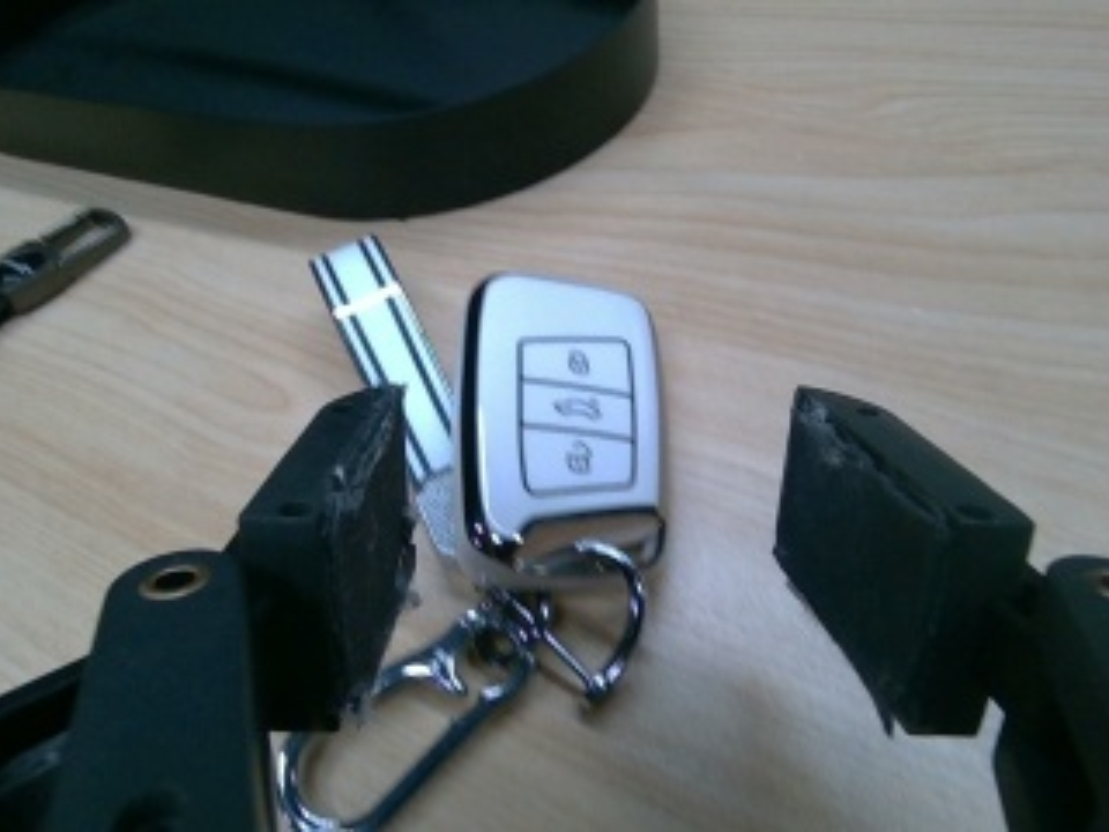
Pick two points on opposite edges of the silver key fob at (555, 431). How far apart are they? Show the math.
True size ≈ 3.6 cm
Endpoints: (459, 431), (660, 431)
Apparent size = 660 - 459 = 201 px
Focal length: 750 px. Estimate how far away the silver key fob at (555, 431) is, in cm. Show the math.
Distance = focal length * true size / apparent size = 750 * 3.6 / 201 = 13.4 cm
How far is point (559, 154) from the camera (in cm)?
20.9
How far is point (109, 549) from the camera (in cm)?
15.6
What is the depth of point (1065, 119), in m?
0.195
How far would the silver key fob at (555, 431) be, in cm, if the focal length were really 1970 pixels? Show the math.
Distance = focal length * true size / apparent size = 1970 * 3.6 / 201 = 35.3 cm
